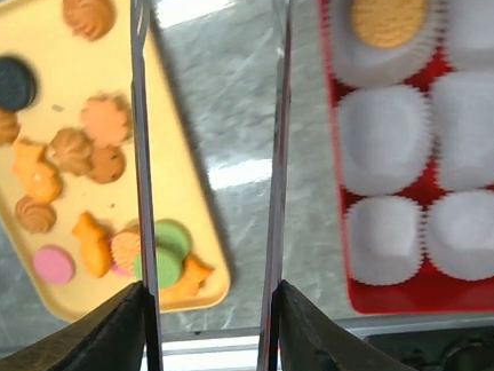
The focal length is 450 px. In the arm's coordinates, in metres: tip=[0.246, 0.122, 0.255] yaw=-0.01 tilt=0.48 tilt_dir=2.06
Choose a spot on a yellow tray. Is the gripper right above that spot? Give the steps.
Yellow tray: pixel (74, 69)
Spot straight below the gripper: (297, 131)
Gap right in the image ~ -0.190 m
Gap up in the image ~ 0.044 m
Image right, in the arm's axes = (cos(yaw), sin(yaw)) = (cos(-0.01), sin(-0.01)) = (1.000, -0.010)
Image up, in the arm's axes = (-sin(yaw), cos(yaw)) = (0.010, 1.000)
Move = gap right * image right + gap up * image up = -0.190 * (1.000, -0.010) + 0.044 * (0.010, 1.000) = (-0.190, 0.046) m
New position = tip + move = (0.246, 0.122) + (-0.190, 0.046) = (0.056, 0.168) m
Distance to move = sqrt((-0.190)**2 + 0.046**2) = 0.195 m
Lined up (within 0.02 m)? 0.195 >= 0.02, so no
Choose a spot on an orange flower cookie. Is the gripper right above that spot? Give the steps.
Orange flower cookie: pixel (39, 178)
Spot straight below the gripper: (297, 131)
Gap right in the image ~ -0.235 m
Gap up in the image ~ -0.051 m
Image right, in the arm's axes = (cos(yaw), sin(yaw)) = (cos(-0.01), sin(-0.01)) = (1.000, -0.010)
Image up, in the arm's axes = (-sin(yaw), cos(yaw)) = (0.010, 1.000)
Move = gap right * image right + gap up * image up = -0.235 * (1.000, -0.010) + (-0.051) * (0.010, 1.000) = (-0.236, -0.049) m
New position = tip + move = (0.246, 0.122) + (-0.236, -0.049) = (0.010, 0.073) m
Distance to move = sqrt((-0.236)**2 + (-0.049)**2) = 0.241 m
Lined up (within 0.02 m)? 0.241 >= 0.02, so no
